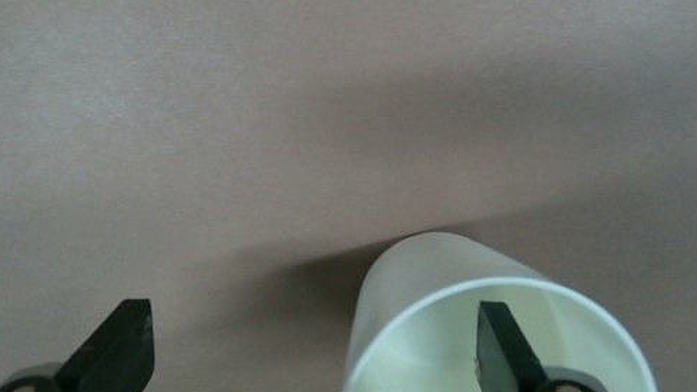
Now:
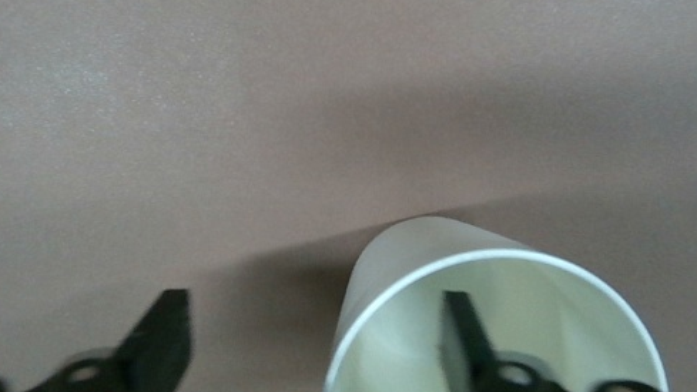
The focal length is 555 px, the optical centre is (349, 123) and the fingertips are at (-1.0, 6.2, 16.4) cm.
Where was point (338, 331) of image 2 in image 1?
[354, 345]
